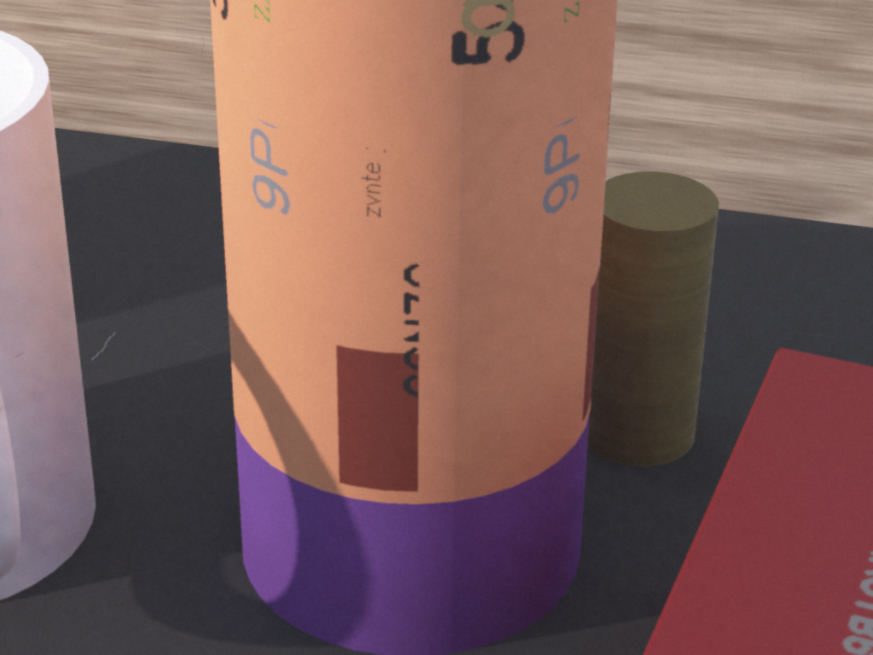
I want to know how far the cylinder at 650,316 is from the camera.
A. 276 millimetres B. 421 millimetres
B

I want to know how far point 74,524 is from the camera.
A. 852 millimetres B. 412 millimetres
B

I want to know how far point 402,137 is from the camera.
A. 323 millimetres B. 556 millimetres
A

